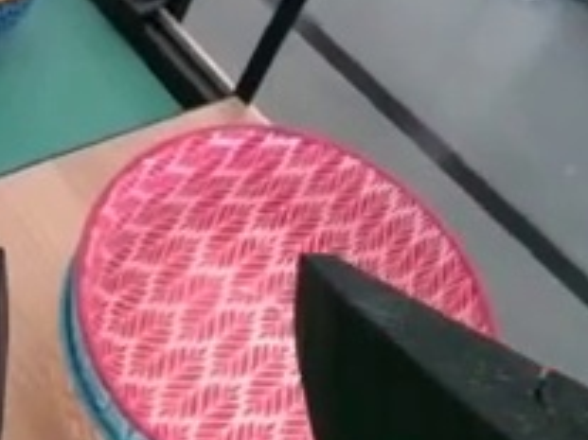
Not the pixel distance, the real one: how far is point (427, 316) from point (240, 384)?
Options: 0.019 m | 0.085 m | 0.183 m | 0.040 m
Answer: 0.183 m
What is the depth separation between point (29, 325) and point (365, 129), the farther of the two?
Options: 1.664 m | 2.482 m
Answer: 1.664 m
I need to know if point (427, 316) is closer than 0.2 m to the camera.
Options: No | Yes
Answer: Yes
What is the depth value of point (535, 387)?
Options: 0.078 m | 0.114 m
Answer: 0.078 m
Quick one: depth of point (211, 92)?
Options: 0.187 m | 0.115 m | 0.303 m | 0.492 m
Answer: 0.492 m
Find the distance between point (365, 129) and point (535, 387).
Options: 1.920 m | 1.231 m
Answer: 1.920 m
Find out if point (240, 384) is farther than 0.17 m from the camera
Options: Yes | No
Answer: Yes
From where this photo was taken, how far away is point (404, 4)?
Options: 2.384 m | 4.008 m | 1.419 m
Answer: 2.384 m
